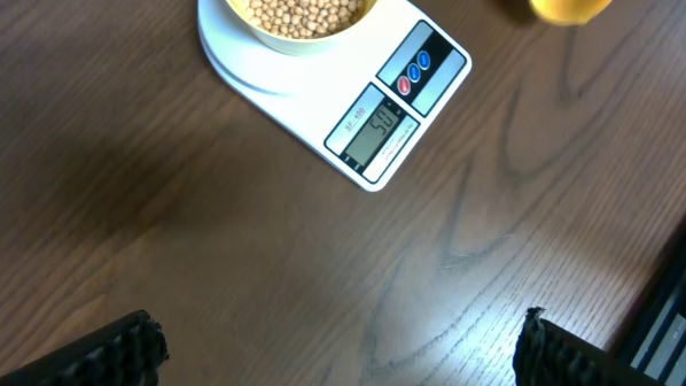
(1) pointing at the bowl at (291, 46): required horizontal and vertical move
Reply in plain English.
Solution: The end effector points straight at the bowl at (291, 46) after shifting 36 millimetres to the left and 58 millimetres up.
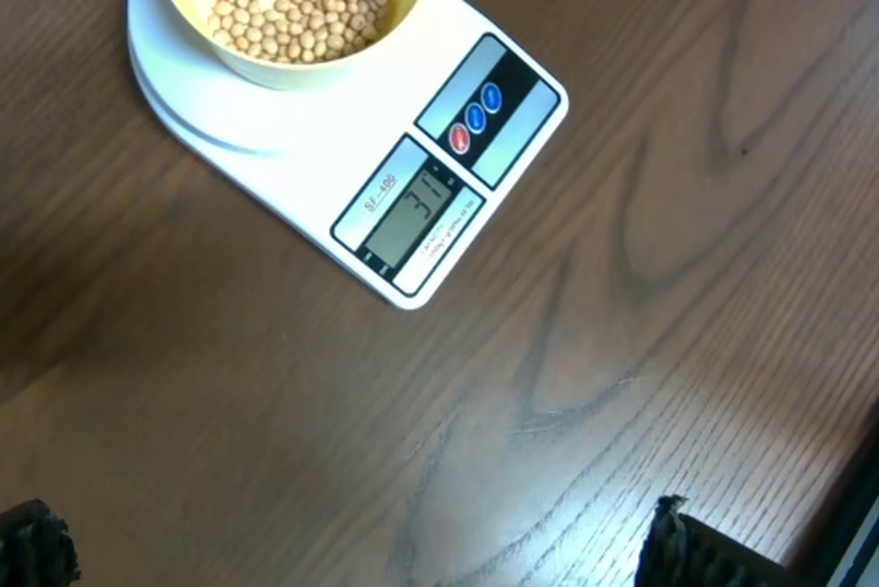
(2) pointing at the bowl at (274, 74): required horizontal and vertical move
Reply in plain English.
Solution: The end effector points straight at the bowl at (274, 74) after shifting 37 millimetres to the left and 59 millimetres up.
